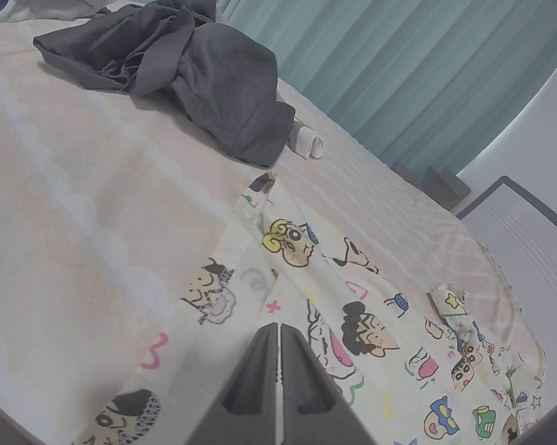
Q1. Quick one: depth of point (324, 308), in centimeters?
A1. 14 cm

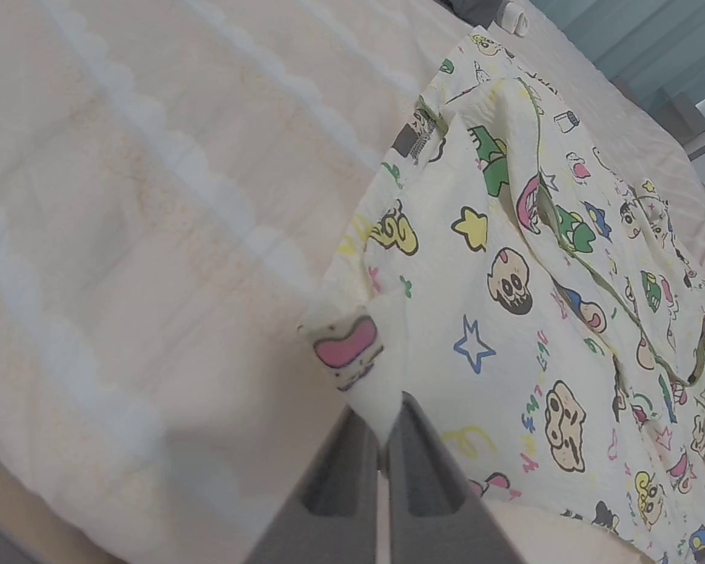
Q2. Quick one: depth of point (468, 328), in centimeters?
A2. 12 cm

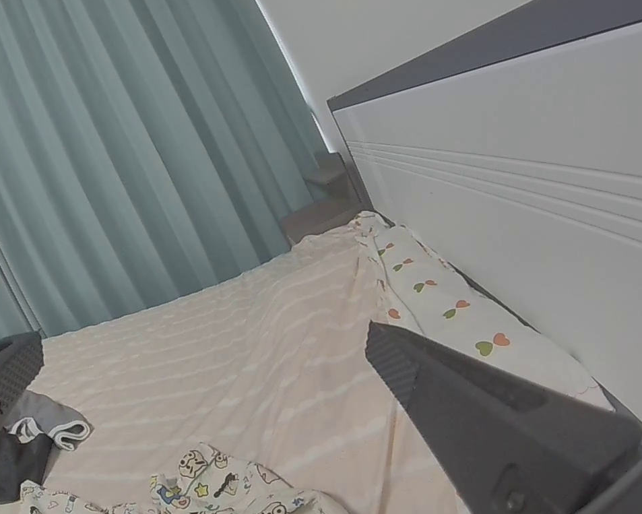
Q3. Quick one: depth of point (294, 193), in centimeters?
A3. 166 cm

